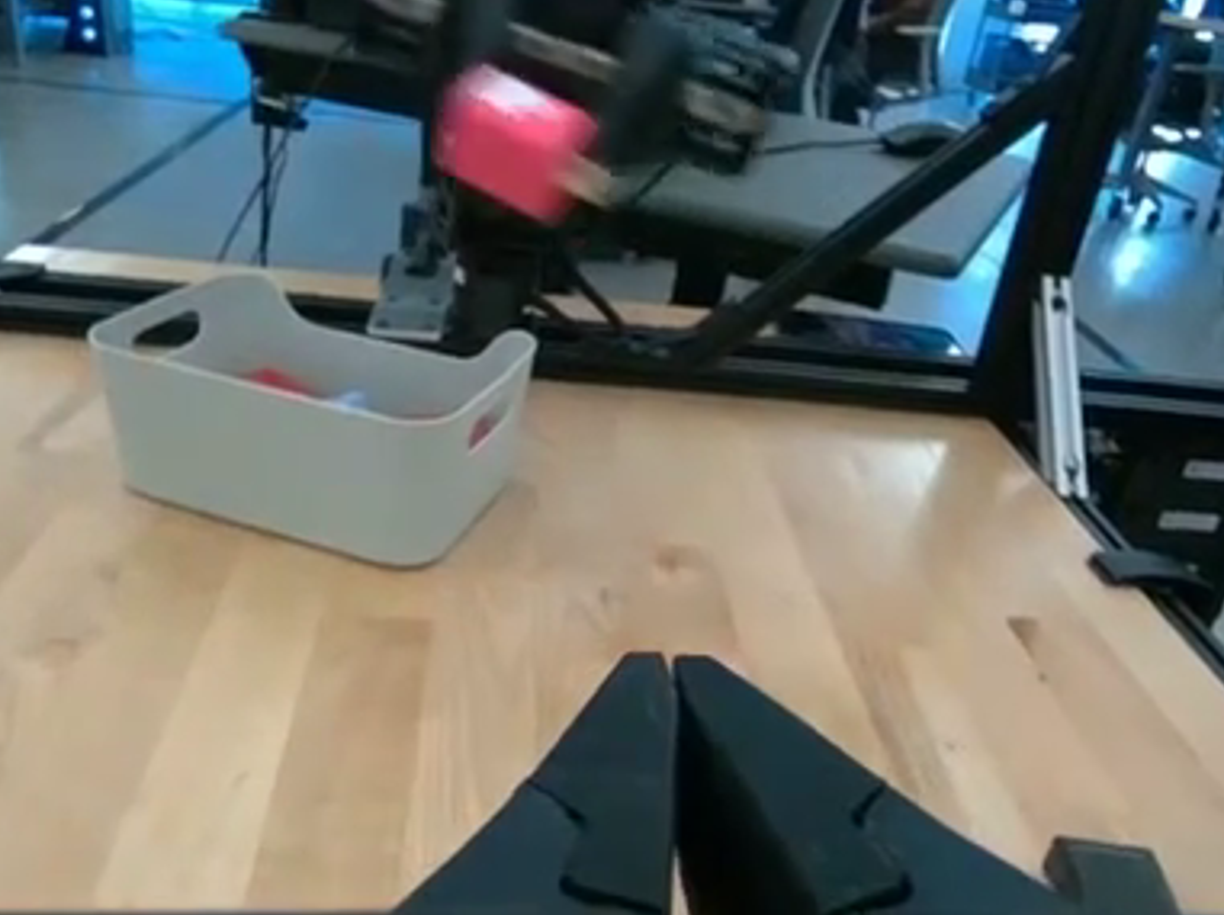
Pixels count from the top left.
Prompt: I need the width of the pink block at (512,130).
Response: 5.1 centimeters.

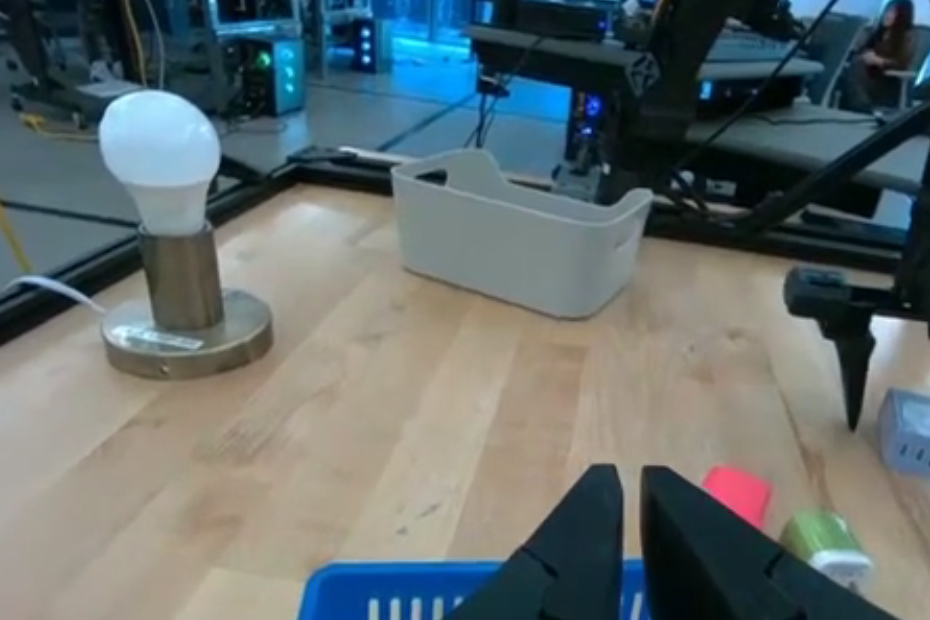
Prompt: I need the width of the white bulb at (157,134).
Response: 5.6 centimeters.

